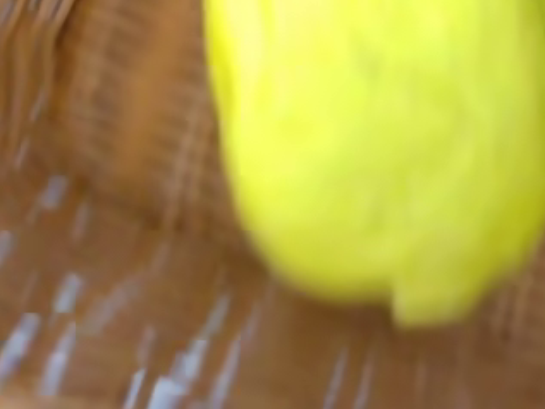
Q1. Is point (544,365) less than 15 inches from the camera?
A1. Yes

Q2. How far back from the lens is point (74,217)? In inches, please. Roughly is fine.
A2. Roughly 9 inches.

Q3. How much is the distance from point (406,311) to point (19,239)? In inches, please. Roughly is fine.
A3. That's roughly 3 inches.

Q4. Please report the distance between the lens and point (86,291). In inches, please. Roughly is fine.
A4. Estimated at 8 inches.

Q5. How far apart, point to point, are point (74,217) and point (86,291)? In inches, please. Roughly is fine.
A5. I get 1 inch.

